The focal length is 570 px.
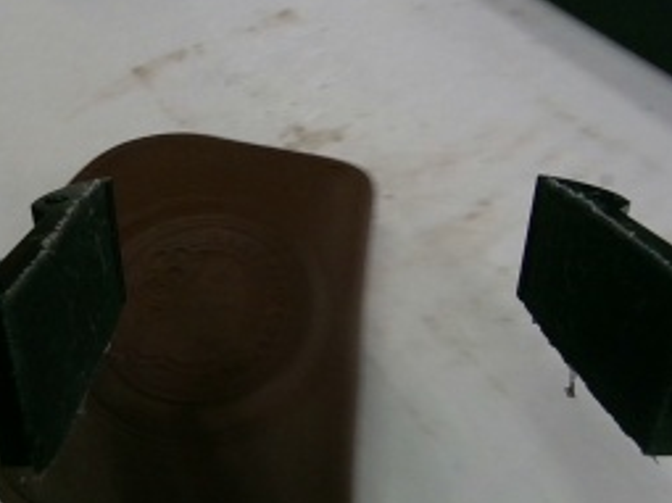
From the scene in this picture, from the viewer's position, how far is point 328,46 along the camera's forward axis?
23.5 centimetres

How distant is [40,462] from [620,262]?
3.44 inches

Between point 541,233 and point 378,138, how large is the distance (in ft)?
0.34

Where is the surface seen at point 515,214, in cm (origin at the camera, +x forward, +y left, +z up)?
(18.9, -5.6, 1.2)

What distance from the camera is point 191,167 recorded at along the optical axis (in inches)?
6.85

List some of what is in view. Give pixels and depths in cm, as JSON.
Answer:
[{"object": "pouch", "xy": [246, 325], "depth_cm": 14.2}]

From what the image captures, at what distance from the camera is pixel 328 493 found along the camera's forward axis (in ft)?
0.44

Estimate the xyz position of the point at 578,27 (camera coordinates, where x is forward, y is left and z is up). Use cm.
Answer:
(25.2, -10.1, 9.5)

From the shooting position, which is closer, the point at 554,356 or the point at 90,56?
the point at 554,356

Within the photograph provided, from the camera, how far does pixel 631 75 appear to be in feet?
0.77

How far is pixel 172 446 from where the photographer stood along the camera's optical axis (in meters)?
0.12

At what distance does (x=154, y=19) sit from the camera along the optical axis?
0.24 metres

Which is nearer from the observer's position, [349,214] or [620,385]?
[620,385]

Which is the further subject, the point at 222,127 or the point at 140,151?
the point at 222,127

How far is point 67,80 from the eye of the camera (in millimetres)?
214

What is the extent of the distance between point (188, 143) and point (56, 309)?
113 mm

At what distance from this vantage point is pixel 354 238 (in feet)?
0.57

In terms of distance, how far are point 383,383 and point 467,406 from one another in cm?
2.2
